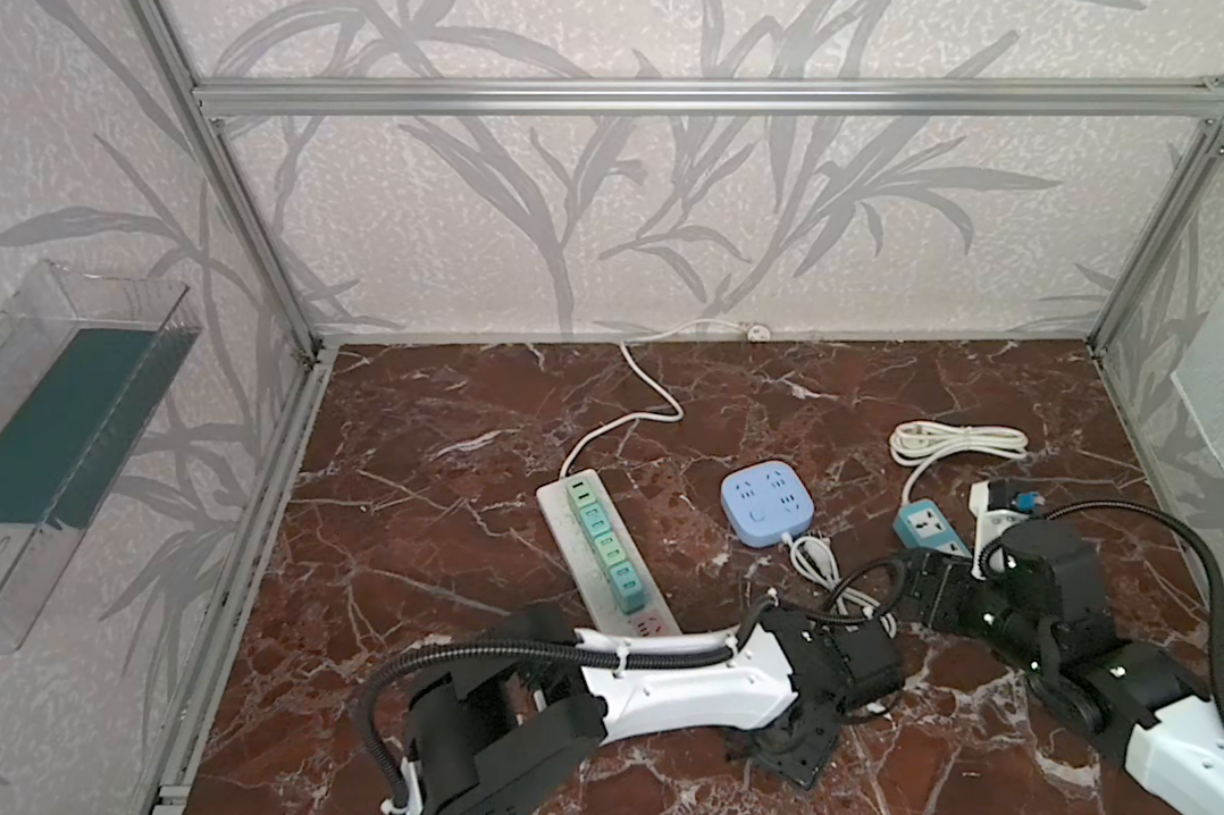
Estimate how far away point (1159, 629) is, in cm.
95.6
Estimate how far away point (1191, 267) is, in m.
1.093
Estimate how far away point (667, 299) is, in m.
1.246
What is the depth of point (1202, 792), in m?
0.520
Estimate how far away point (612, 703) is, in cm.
49.4
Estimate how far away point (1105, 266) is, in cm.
119.8
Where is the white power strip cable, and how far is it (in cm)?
(636, 420), 114.6 cm
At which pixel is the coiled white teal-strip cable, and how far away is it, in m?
(916, 443), 1.099 m
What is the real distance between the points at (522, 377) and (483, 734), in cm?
75.9
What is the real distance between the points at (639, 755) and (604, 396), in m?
0.499
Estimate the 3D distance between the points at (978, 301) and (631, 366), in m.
0.535
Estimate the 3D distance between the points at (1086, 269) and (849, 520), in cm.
52.8
